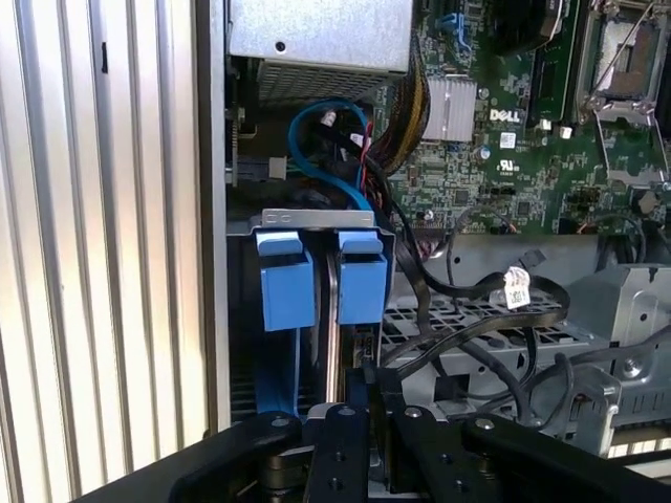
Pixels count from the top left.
Hey, which is nearer the camera, the point at (138, 262) or the point at (640, 152)? Answer in a sentence.
Comparing how far the point at (138, 262) and the point at (640, 152) are from the camera, the nearer is the point at (138, 262).

Hey, which is nearer the camera, the point at (473, 233) or the point at (84, 55)? Answer in a sentence.
Comparing how far the point at (473, 233) and the point at (84, 55) are from the camera, the nearer is the point at (84, 55).

the depth at the point at (432, 266)? Answer in a sentence.
In camera coordinates, the point at (432, 266) has a depth of 339 millimeters.

What's the straight distance from the point at (432, 266) over to the point at (640, 152)? Answer in a sentence.
A straight line from the point at (432, 266) to the point at (640, 152) would be 206 millimeters long.

Distance of the point at (597, 110) from the lens? Answer in a sentence.
From the look of it, the point at (597, 110) is 321 millimeters from the camera.

Report the depth value at the point at (470, 307). Answer in a sentence.
The camera sees the point at (470, 307) at a depth of 339 millimeters.

Distance between the point at (470, 307) and the point at (84, 55) please
Reply in plain English.
Straight-line distance, the point at (470, 307) to the point at (84, 55): 330 millimeters.

